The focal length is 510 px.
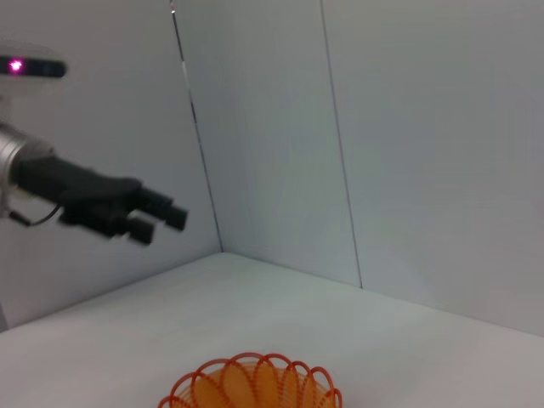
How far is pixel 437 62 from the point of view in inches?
19.79

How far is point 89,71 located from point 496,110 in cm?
64.3

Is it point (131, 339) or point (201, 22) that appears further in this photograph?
point (201, 22)

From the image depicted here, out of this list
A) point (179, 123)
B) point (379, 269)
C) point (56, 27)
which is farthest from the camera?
point (179, 123)

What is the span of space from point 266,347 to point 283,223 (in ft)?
0.85

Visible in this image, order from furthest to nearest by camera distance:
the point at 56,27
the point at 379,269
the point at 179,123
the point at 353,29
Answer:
the point at 179,123, the point at 56,27, the point at 379,269, the point at 353,29

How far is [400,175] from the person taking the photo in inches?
22.85

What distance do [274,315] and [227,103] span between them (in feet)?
1.20

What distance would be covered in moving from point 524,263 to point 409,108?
0.628 feet

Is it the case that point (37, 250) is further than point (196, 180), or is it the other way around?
point (196, 180)

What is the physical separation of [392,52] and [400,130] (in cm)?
8.2

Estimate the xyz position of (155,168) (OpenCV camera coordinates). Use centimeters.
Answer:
(-21.8, -6.6, 92.6)

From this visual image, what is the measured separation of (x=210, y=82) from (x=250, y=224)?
251 millimetres

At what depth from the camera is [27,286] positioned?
0.83 m

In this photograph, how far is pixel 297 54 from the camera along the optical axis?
666 mm

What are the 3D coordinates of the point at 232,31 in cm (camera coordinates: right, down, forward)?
(-6.7, -26.0, 77.3)

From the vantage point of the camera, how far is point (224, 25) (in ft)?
2.58

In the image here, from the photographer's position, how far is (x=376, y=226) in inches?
25.06

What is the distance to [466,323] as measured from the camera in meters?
0.56

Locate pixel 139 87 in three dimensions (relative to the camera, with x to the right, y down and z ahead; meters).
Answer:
(-0.238, -0.204, 0.893)

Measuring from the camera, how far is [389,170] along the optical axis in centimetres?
59.2

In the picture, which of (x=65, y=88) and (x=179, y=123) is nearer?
(x=65, y=88)

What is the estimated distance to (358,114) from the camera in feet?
1.99
